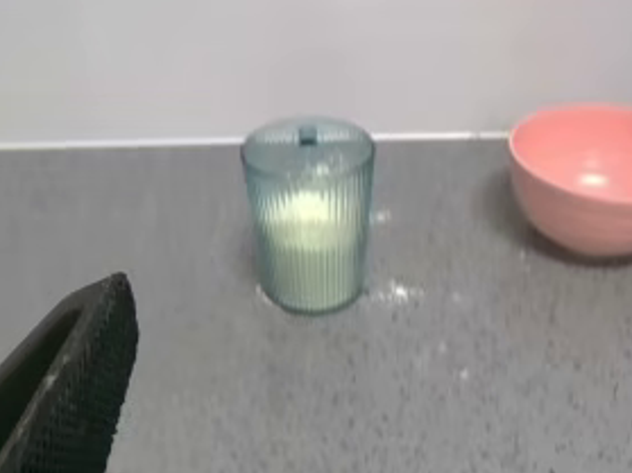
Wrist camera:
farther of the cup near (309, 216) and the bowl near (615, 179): the bowl
